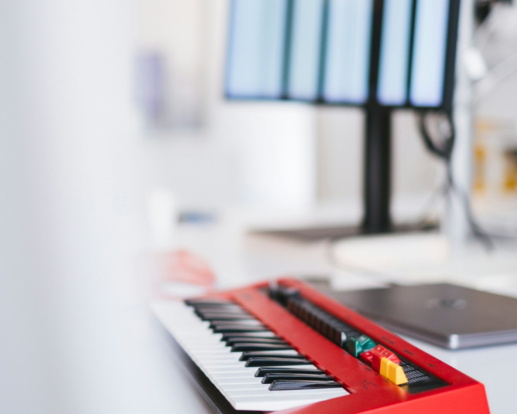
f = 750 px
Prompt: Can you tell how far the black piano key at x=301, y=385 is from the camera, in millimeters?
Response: I'd say 579 millimeters.

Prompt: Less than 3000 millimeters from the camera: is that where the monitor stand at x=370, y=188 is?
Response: yes

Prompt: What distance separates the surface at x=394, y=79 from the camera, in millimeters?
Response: Somewhere near 1082 millimeters.

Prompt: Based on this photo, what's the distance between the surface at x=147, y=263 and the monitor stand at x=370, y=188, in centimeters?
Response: Just about 42.4 centimeters.

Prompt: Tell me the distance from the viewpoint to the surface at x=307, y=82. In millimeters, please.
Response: The depth is 1156 millimeters.

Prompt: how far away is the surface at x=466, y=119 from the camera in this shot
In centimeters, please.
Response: Its depth is about 119.8 centimeters.

